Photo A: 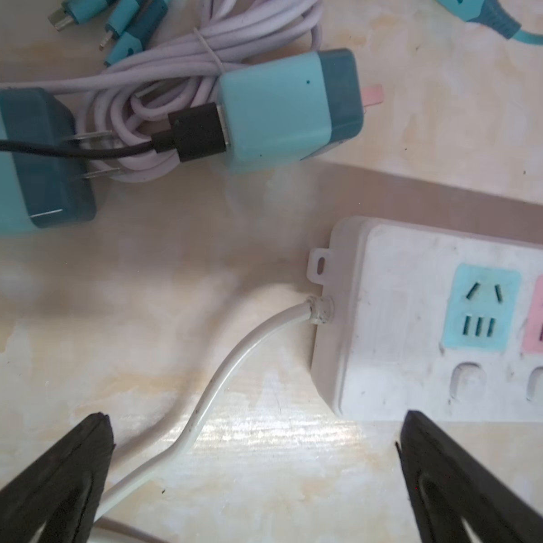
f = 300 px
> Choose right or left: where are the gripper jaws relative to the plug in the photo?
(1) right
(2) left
(1) right
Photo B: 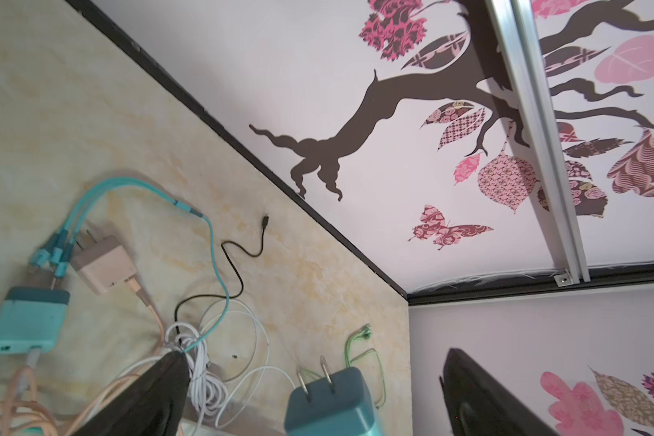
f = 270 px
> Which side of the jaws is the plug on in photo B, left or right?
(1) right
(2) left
(2) left
